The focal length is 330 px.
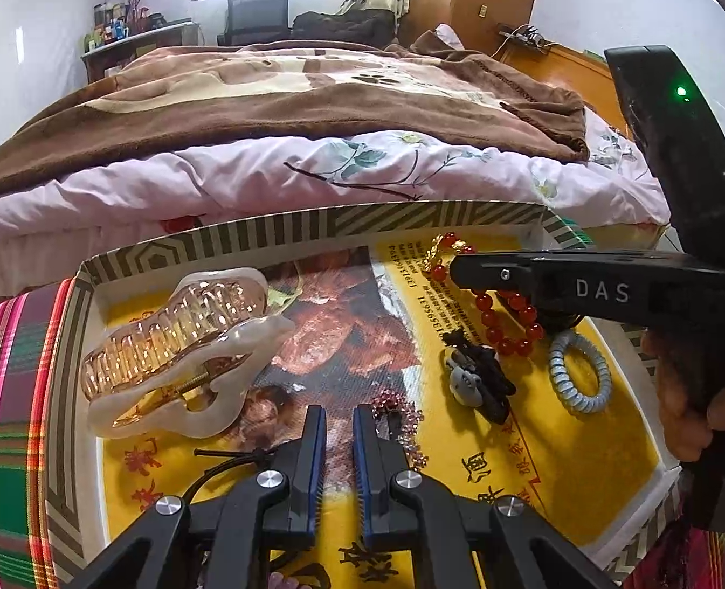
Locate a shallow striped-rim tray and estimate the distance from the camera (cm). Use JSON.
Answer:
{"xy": [261, 231], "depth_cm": 17.5}

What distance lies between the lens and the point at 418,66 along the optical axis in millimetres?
1135

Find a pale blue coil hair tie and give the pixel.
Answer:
[581, 372]

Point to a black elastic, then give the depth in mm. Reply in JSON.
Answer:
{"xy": [228, 463], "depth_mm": 109}

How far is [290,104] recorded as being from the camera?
21.12 inches

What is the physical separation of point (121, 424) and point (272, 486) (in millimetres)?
75

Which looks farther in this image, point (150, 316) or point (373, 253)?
point (373, 253)

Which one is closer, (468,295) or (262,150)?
(468,295)

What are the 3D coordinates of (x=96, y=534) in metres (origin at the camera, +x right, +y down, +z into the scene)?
(-0.110, 0.096, 0.075)

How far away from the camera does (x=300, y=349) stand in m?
0.154

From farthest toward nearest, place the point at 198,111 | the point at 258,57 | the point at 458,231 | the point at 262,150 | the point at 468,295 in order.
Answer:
the point at 258,57 > the point at 198,111 > the point at 262,150 > the point at 458,231 > the point at 468,295

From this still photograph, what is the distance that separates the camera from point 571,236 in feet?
0.709

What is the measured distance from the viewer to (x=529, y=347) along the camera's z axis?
0.554ft

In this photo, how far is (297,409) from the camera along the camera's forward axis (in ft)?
0.440

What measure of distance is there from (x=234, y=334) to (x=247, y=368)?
0.031 metres

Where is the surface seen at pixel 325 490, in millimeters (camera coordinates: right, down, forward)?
(-14, 76, 113)

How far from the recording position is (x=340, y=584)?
0.087 meters

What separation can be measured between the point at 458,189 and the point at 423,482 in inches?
18.52

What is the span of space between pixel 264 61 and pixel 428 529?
3.419 ft

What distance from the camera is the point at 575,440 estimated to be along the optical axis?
139 millimetres

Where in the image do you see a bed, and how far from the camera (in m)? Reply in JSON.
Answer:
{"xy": [293, 129], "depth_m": 0.455}

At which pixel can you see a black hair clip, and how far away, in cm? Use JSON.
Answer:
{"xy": [476, 377], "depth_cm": 13.7}
